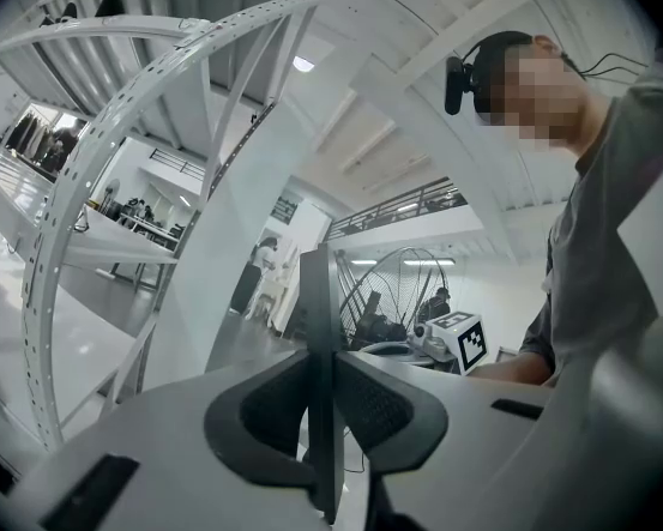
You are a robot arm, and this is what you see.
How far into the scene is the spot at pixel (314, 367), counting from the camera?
Approx. 4.3 inches.
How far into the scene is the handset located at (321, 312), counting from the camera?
Approx. 4.5 inches.
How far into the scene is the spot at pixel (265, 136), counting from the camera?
Approx. 23.3 inches.
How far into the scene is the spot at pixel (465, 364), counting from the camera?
Approx. 7.9 inches.
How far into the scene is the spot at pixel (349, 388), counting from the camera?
Approx. 3.8 inches.
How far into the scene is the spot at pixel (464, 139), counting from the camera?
Approx. 49.1 inches.
